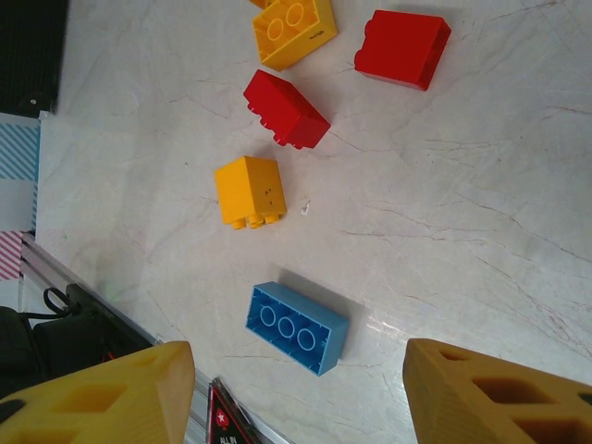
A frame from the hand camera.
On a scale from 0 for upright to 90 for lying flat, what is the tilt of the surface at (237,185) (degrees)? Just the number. 88
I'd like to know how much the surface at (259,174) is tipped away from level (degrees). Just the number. 88
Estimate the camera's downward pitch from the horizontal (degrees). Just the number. 52
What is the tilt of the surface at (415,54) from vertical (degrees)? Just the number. 89
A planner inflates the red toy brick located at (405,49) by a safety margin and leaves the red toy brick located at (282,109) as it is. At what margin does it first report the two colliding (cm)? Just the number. 3
